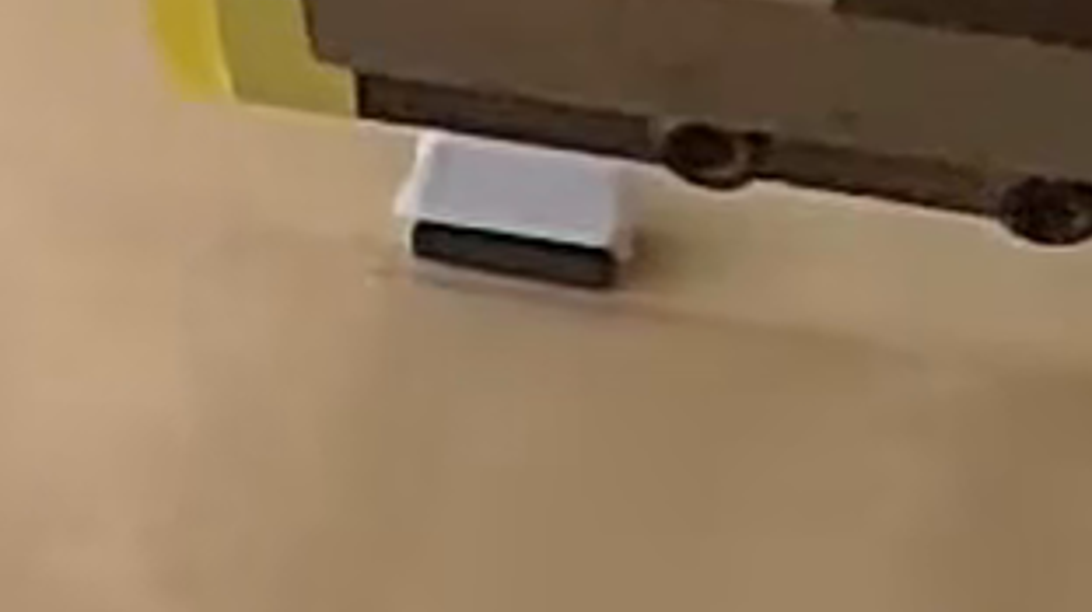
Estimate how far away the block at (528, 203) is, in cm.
30.2
